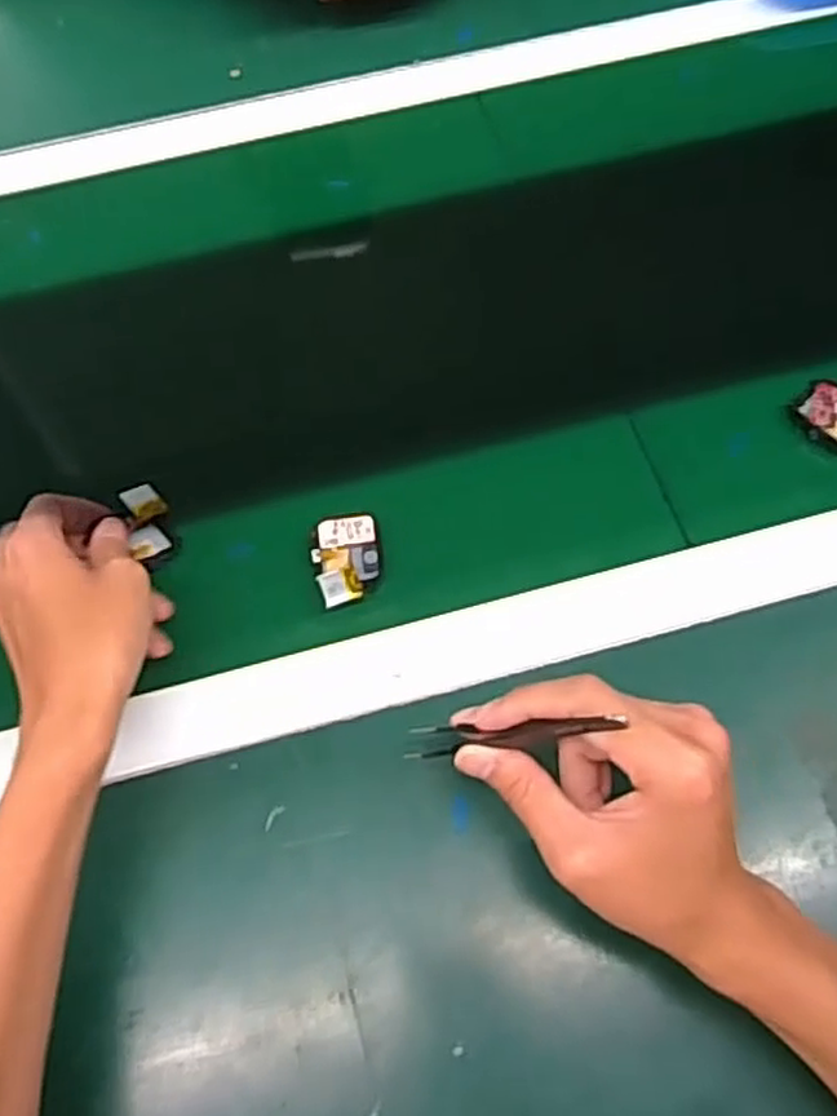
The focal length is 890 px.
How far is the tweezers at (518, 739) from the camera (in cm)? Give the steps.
Opposite edges: (414, 743), (625, 729)
Physical size across the view ~ 8.9 cm
Size in pixels = sqrt((625 - 414)**2 + (743 - 729)**2) = 211 px
Distance from the camera = focal length * physical size / size in pixels = 890 * 8.9 / 211 = 37.5 cm
